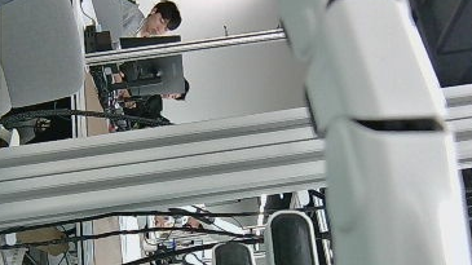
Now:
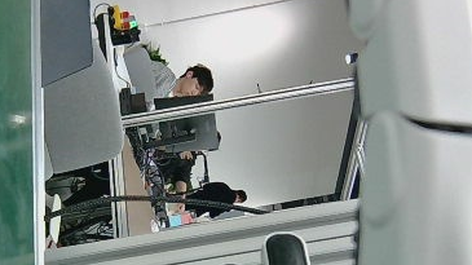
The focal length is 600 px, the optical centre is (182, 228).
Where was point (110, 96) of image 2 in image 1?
[70, 28]
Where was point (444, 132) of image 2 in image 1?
moved
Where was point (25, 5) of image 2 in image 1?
out of view
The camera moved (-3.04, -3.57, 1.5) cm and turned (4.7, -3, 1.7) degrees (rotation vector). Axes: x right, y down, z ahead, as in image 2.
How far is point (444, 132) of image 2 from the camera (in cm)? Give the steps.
Same point in image 1: it moved, so can't triangulate
Depth by eye ≈ 7.2 cm
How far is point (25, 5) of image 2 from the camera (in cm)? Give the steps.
Same point in image 1: out of view, so can't triangulate
Depth by eye ≈ 39.3 cm
